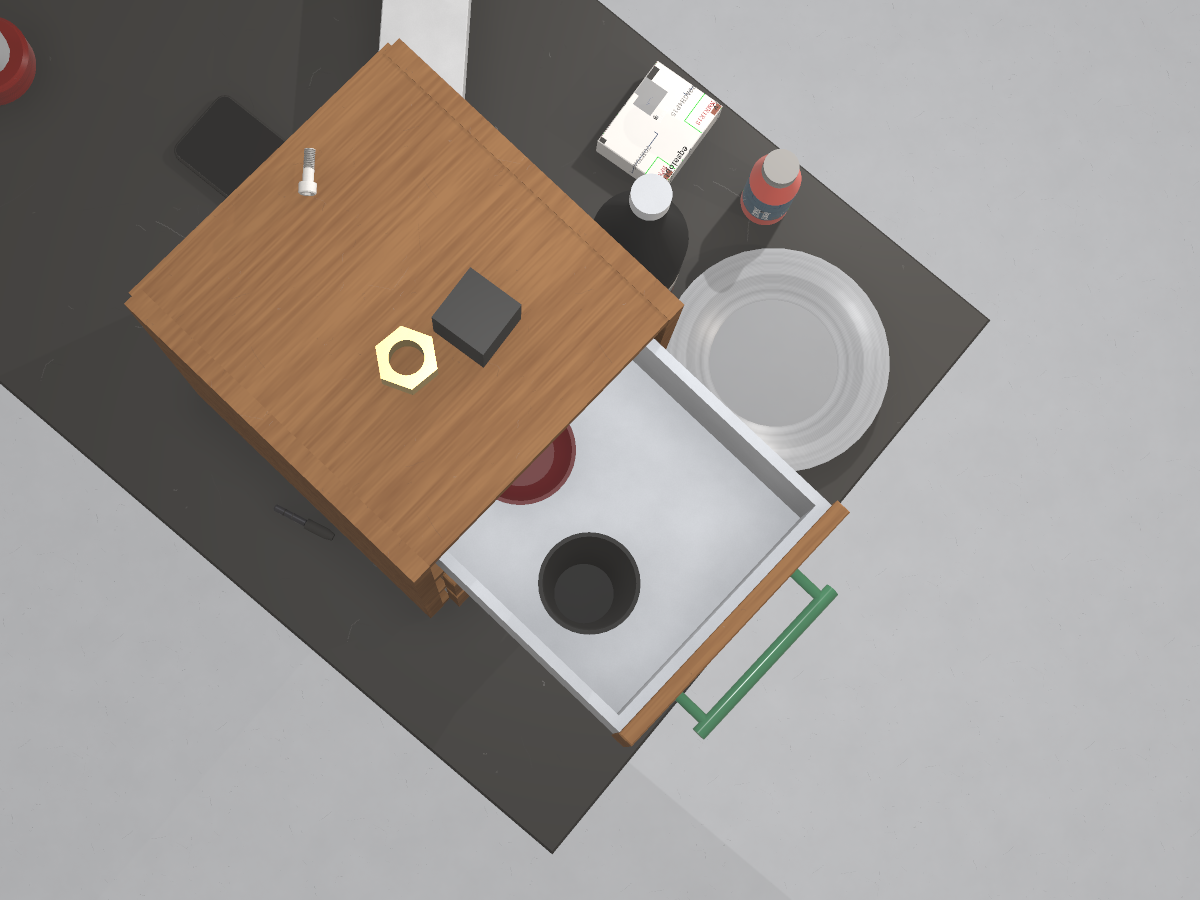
* **camera-to-point at (807, 159) distance:** 2.61 metres
* **the block at (476, 317)-the point at (1165, 151) closer to camera:** The block at (476, 317)
* **foreground pick, the plate at (786, 350) vs the point at (359, 442):** The point at (359, 442)
